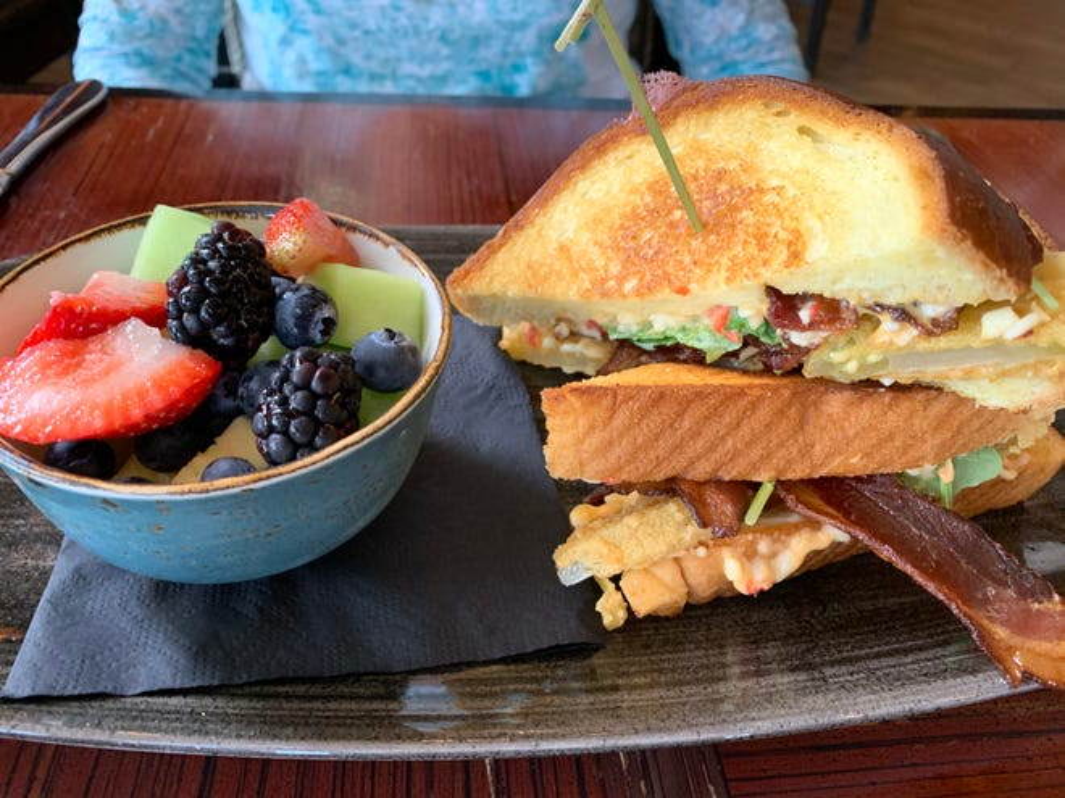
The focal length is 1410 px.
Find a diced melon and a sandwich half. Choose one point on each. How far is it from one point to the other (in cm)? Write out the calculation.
Diced melon: at (370, 300), depth ~ 30.5 cm
Sandwich half: at (778, 250), depth ~ 32.4 cm
Difference across the image ~ 9.3 cm
Depth difference = 32.4 - 30.5 = 1.9 cm
Straight-line distance = sqrt(difference across the image**2 + depth difference**2) = sqrt(9.3**2 + 1.9**2) = 9.5 cm
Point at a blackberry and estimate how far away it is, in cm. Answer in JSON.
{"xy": [223, 295], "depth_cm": 28.0}
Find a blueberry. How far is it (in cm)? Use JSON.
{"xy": [173, 444], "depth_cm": 27.7}
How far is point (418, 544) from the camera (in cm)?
31.0
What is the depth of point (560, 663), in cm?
28.9
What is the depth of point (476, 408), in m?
0.351
